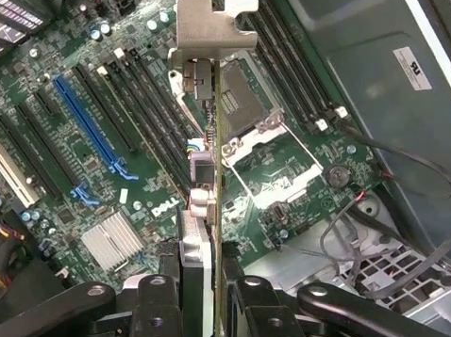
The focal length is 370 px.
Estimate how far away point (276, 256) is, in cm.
37.0
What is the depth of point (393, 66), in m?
0.245
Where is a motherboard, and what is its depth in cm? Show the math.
Position in the image: (79, 124)
Edge pixels: (22, 219), (302, 30)
Apparent size = sqrt((302 - 22)**2 + (219 - 30)**2) = 338 px
Physical size ~ 30.5 cm
Depth = focal length * physical size / apparent size = 370 * 30.5 / 338 = 33.4 cm
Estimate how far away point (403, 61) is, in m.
0.233
